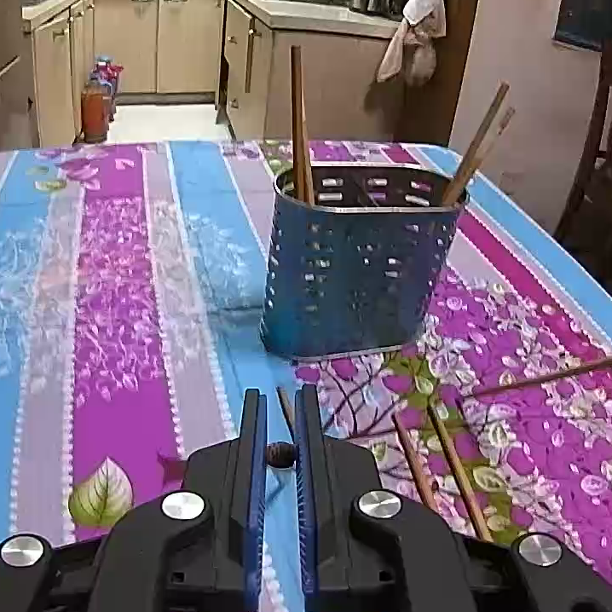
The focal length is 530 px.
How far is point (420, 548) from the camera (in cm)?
6.9
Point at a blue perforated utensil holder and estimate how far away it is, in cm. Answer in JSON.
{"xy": [356, 262], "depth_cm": 38.0}
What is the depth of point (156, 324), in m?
0.45
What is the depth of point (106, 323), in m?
0.44
